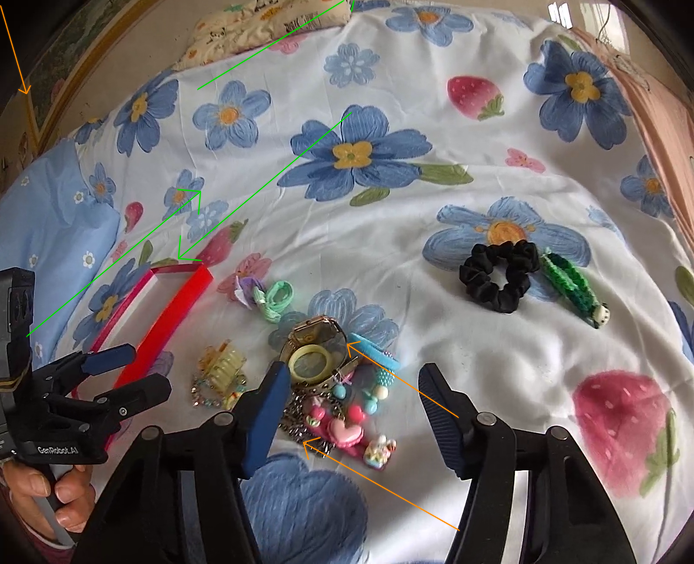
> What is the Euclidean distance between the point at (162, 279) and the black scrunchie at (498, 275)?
Somewhere around 490mm.
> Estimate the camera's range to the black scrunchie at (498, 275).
Depth: 196mm.
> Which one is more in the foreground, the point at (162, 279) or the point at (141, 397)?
The point at (141, 397) is closest.
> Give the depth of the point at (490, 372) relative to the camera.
Estimated at 152mm.
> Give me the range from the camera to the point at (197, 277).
About 299mm from the camera.
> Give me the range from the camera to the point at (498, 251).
Approximately 204mm.
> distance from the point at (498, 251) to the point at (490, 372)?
That's roughly 109mm.
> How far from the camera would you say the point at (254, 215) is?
Roughly 394mm.
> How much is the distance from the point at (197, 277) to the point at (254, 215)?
roughly 148mm
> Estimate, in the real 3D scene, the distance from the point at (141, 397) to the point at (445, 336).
Approximately 197mm.
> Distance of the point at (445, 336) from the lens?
That's 182mm.
